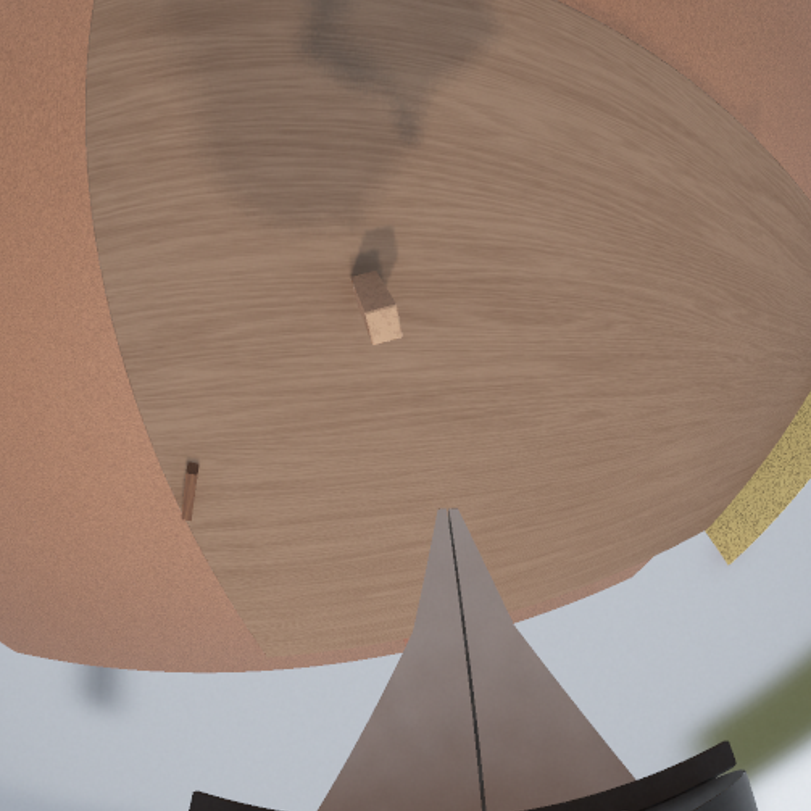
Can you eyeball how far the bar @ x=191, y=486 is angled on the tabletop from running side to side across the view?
62°
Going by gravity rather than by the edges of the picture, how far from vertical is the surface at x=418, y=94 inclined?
90°
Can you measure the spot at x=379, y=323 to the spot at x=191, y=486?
7.9 inches
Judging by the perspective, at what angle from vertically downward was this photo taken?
41°
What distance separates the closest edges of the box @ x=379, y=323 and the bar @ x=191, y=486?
6.8 inches
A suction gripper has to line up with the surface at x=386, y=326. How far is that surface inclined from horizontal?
0°
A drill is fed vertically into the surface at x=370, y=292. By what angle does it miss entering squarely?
90°
